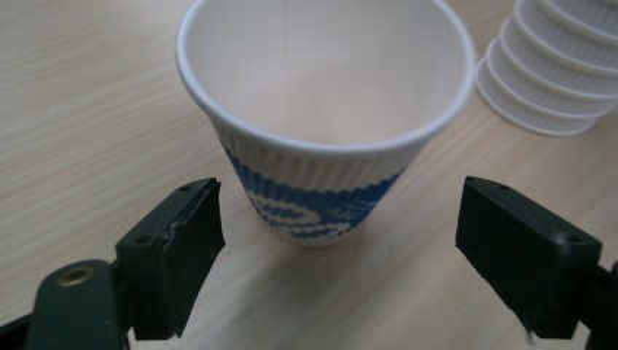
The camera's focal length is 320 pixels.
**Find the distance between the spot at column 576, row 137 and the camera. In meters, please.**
Looks like 0.191 meters.

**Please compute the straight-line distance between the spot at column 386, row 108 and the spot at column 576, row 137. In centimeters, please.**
About 15.0 centimeters, straight-line.

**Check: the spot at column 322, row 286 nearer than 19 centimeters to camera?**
yes

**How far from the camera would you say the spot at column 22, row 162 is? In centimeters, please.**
I'd estimate 16.1 centimeters.

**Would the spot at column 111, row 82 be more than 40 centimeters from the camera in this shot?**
no

